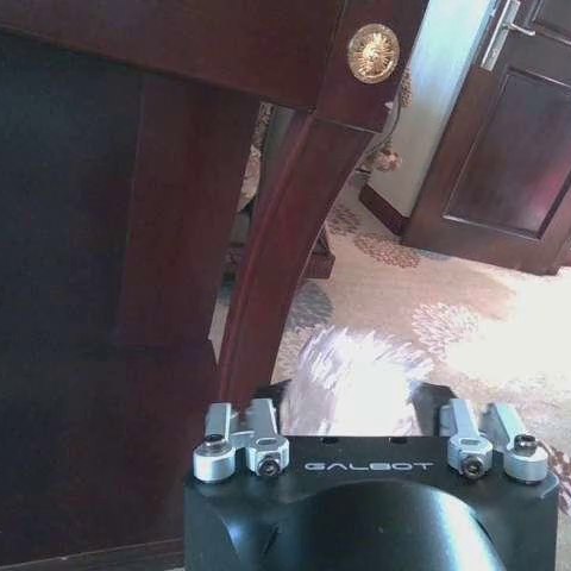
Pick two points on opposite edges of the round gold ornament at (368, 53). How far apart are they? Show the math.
Real span ≈ 4.3 cm
Edges: (346, 53), (399, 53)
Span in pixels = 399 - 346 = 53 px
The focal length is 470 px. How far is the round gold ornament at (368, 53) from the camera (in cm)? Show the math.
Distance from the camera = focal length * real span / span in pixels = 470 * 4.3 / 53 = 38.1 cm
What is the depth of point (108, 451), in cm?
67.8
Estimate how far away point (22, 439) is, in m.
0.651
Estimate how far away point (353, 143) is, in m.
0.415
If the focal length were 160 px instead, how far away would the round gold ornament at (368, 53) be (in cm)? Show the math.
Distance from the camera = focal length * real span / span in pixels = 160 * 4.3 / 53 = 13.0 cm
